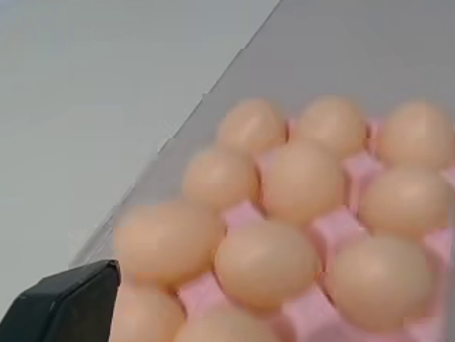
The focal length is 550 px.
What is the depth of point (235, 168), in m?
0.253
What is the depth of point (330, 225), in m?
0.227
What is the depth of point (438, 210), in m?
0.217
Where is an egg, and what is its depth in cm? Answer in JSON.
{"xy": [165, 242], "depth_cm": 21.8}
